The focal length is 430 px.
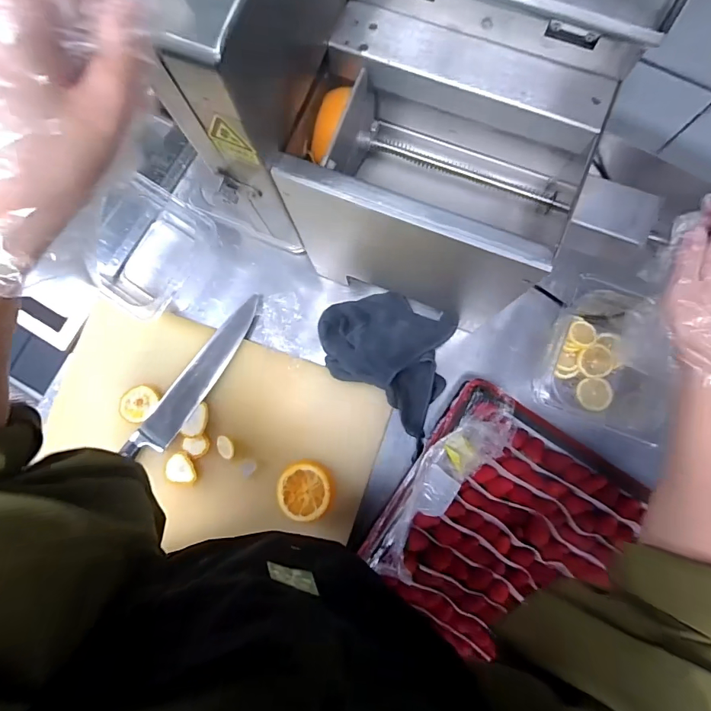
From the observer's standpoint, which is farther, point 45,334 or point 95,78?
point 45,334

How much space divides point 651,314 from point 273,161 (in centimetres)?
36.0

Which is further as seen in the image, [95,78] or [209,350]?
[209,350]

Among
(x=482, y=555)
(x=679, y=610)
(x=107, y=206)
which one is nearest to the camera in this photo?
(x=679, y=610)

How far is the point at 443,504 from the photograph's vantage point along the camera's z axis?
1.691ft

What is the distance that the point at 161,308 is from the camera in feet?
1.78

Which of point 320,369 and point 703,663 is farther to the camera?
point 320,369

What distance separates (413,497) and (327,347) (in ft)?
0.74

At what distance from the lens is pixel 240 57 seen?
25.7cm

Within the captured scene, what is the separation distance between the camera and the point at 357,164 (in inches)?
18.03

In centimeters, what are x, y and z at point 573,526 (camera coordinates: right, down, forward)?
(26.6, 20.9, 52.6)

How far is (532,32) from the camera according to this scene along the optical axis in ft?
1.07

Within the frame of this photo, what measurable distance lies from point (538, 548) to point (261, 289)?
1.738ft

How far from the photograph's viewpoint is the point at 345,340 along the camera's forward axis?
59.2 cm

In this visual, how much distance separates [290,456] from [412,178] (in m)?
0.39

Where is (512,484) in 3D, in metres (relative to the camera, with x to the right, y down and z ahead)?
(0.197, 0.162, 0.541)

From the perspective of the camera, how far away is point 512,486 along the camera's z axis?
0.54m

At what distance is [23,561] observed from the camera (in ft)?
0.64

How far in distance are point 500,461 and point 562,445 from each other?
0.280 ft

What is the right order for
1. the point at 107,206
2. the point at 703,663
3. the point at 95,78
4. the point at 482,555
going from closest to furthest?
the point at 95,78 → the point at 703,663 → the point at 482,555 → the point at 107,206

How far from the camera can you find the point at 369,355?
57.0cm

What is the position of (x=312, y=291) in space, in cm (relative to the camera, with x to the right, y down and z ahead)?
(-7.1, -10.5, 69.9)

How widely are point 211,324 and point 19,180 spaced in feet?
1.61
